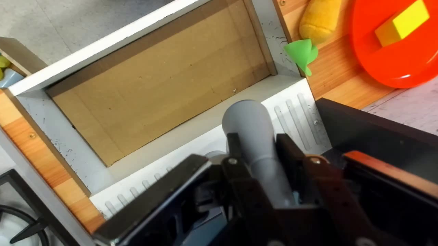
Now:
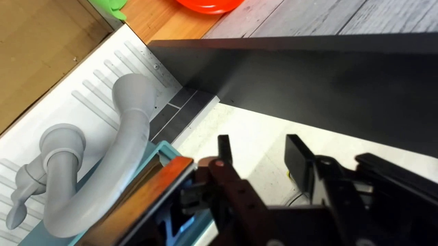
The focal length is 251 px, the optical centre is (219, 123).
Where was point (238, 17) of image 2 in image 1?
[426, 99]
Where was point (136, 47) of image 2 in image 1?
[306, 101]
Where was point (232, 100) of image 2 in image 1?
hidden
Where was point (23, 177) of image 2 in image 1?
hidden
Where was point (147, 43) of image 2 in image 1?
[316, 99]
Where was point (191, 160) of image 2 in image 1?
moved
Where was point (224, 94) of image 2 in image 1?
hidden
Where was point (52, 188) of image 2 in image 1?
hidden
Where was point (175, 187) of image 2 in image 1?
on the gripper
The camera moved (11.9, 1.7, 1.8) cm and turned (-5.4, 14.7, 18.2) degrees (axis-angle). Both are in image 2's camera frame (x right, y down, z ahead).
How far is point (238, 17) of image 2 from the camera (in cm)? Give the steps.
Same point in image 1: (426, 99)
Lens distortion: small
With the camera's turn undone = (426, 99) rotated by (5.4, -14.7, -18.2) degrees = (321, 34)
Disparity in x = 321 - 238 = 83 px
Pixels from centre = 321 - 219 = 102 px
Depth = (focal length · move right - pixels from centre · move ahead) / disparity = (251 · 11.9 - 102 · 1.8) / 83 = (2986.9 - 183.6) / 83 = 2803.3 / 83 = 33.8 cm
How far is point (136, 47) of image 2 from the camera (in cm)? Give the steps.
Same point in image 1: (306, 101)
Lens distortion: small
With the camera's turn undone = (306, 101) rotated by (5.4, -14.7, -18.2) degrees = (226, 63)
Disparity in x = 226 - 136 = 90 px
Pixels from centre = 226 - 219 = 7 px
Depth = (focal length · move right - pixels from centre · move ahead) / disparity = (251 · 11.9 - 7 · 1.8) / 90 = (2986.9 - 12.6) / 90 = 2974.3 / 90 = 33.0 cm
